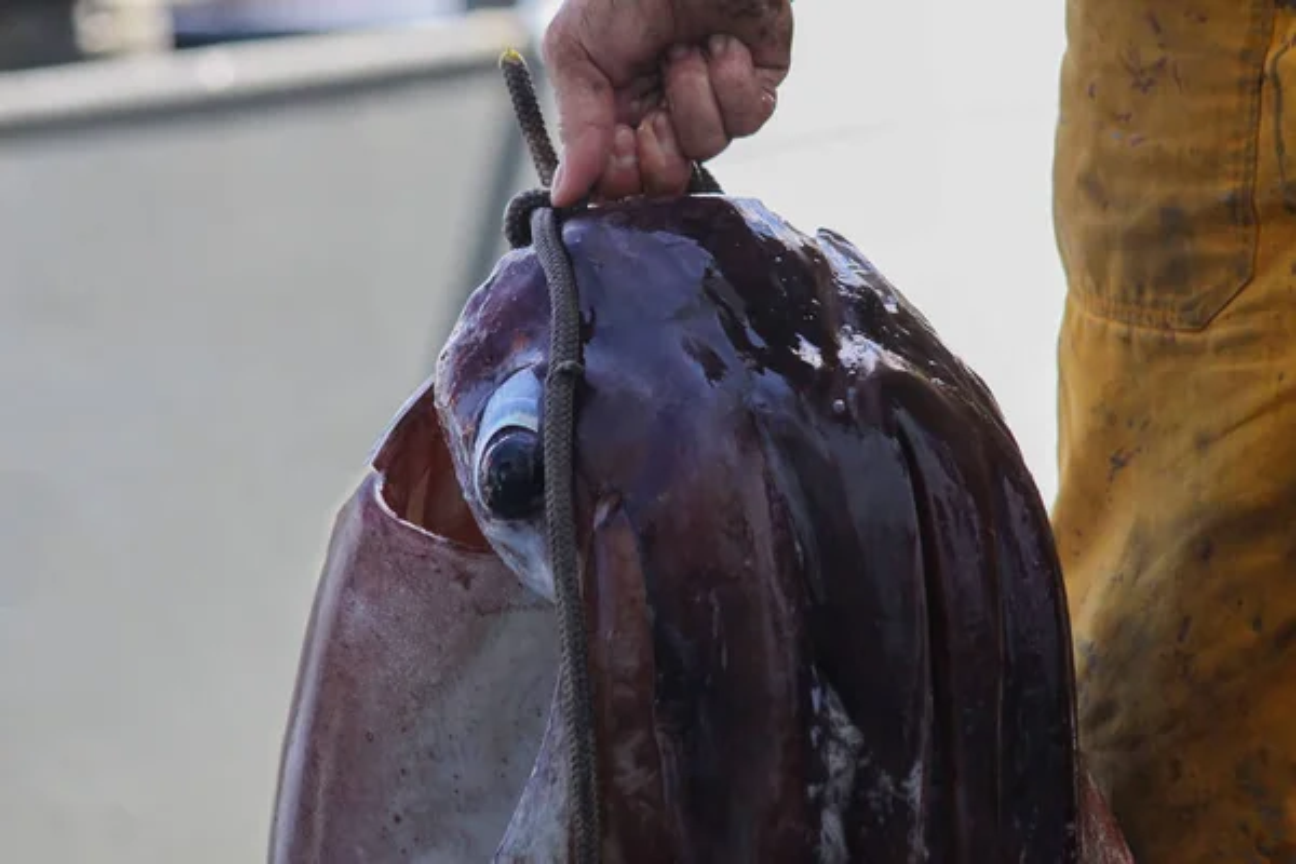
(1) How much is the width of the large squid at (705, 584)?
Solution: Approximately 32.0 centimeters.
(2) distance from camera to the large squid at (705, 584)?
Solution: Approximately 103.2 centimeters.
